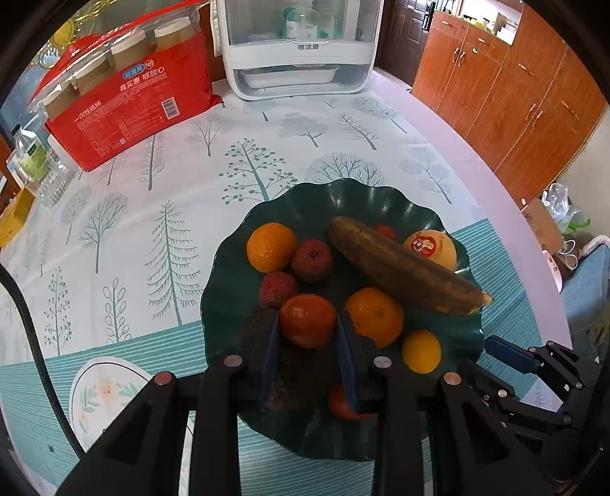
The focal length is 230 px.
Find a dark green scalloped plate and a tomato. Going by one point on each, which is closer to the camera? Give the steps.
Dark green scalloped plate: pixel (312, 433), depth ≈ 13.3 cm
Tomato: pixel (308, 317), depth ≈ 11.0 cm
Depths: 11.0 < 13.3
Answer: tomato
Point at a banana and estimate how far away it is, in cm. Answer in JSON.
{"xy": [414, 279], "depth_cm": 13.3}
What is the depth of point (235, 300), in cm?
17.4
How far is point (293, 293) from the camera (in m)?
0.167
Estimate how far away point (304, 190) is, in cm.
21.2
